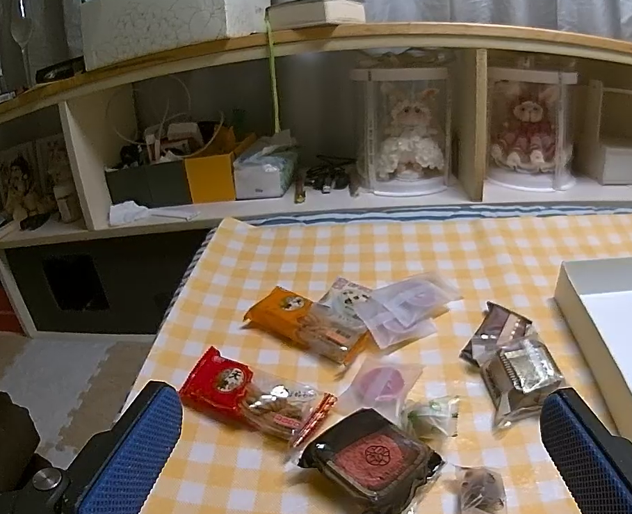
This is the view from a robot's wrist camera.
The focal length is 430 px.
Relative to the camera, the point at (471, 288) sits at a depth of 48.5 cm.
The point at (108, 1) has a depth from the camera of 53.0 cm.
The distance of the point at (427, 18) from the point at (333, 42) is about 36.8 cm.
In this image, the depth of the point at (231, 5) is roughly 55.1 cm.
